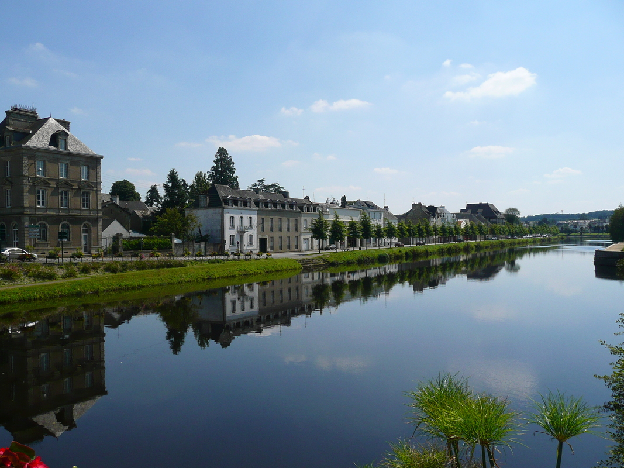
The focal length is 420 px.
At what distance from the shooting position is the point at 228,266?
40.2m

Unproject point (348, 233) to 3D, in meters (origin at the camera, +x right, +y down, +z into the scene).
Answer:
(5.93, -0.12, 68.09)

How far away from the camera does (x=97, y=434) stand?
9.56m

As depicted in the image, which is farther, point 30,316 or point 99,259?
point 99,259

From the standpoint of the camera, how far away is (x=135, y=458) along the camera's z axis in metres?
8.62

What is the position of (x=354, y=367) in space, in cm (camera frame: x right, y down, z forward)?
(143, 448, 1420)

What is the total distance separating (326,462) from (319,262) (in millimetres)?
42232

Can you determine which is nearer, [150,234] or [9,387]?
[9,387]

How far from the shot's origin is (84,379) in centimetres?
1298

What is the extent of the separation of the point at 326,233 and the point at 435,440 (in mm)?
52857

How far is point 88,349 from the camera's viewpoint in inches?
630

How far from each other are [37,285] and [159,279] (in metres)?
8.54

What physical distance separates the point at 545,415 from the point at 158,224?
48.1 m

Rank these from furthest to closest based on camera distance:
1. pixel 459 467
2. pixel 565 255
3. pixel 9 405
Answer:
pixel 565 255 → pixel 9 405 → pixel 459 467

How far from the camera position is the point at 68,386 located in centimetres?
1235

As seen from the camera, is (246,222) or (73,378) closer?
(73,378)

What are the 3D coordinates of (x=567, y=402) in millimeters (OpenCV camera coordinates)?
(6646, 4380, 11143)

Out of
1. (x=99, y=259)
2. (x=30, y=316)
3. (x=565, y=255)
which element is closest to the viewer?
(x=30, y=316)

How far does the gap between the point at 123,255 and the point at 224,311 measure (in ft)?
68.8

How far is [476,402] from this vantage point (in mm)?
7754

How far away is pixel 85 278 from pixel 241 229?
80.6 ft

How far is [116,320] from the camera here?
68.9 feet

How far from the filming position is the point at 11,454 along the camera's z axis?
124 inches
